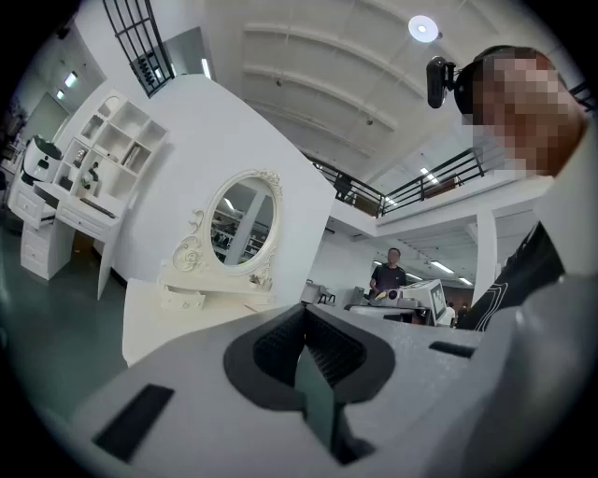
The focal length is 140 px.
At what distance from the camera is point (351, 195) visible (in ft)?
12.114

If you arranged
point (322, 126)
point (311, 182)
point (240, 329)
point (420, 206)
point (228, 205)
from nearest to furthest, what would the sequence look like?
point (240, 329) < point (228, 205) < point (311, 182) < point (420, 206) < point (322, 126)

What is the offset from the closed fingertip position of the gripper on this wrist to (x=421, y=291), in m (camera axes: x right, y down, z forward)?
(0.189, 0.035, 0.069)

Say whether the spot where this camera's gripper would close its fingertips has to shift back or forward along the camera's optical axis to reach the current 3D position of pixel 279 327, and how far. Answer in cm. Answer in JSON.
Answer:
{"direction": "back", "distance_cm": 3.8}

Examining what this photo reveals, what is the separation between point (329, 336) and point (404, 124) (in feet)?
19.089

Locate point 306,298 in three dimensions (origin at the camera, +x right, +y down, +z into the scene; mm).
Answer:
(153, 1737, 3823)

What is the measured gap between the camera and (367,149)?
4.411m

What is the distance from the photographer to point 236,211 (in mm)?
773

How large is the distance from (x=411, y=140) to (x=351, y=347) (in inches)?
204.20

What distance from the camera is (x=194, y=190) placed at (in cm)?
57.1

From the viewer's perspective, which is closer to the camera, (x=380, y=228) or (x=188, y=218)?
(x=188, y=218)

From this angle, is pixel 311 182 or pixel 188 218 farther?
pixel 311 182

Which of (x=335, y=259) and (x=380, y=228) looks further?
(x=335, y=259)

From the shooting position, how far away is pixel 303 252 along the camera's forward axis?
1312mm

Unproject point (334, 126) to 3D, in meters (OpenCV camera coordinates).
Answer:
(1.151, -3.842, 4.052)

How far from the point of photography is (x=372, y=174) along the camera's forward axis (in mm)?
4519

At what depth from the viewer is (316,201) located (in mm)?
1389

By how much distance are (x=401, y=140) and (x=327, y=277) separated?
4930 mm

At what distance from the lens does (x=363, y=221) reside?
3.428 meters

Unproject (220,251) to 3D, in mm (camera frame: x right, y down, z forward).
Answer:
(-444, 79, 722)

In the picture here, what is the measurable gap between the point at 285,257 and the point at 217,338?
111.9 centimetres

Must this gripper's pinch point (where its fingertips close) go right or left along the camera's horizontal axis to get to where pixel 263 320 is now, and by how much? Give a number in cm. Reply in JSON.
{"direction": "left", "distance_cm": 3.0}

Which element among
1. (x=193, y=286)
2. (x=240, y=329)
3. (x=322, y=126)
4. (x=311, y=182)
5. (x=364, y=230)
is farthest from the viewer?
(x=322, y=126)

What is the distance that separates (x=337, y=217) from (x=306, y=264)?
218.7 cm

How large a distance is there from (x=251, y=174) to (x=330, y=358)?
0.872m

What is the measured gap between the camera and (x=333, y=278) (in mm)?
4180

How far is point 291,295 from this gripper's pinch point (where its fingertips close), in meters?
1.243
